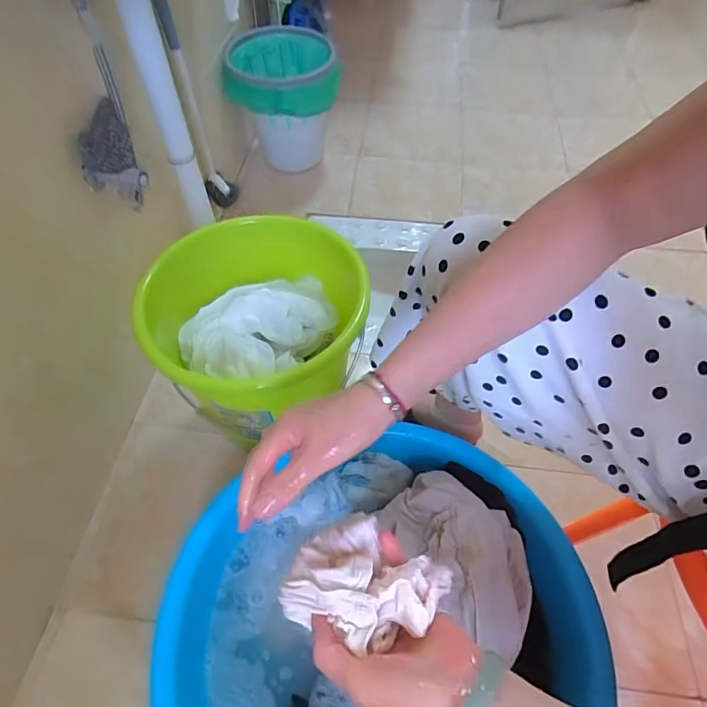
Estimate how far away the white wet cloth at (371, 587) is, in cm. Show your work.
Endpoints: (299, 550), (432, 623)
True size ≈ 11.0 cm
Apparent size = √((432 - 299)² + (623 - 550)²) = 152 px
Focal length ≈ 450 px
Distance from the camera = focal length × true size / apparent size = 450 × 11.0 / 152 = 32.6 cm
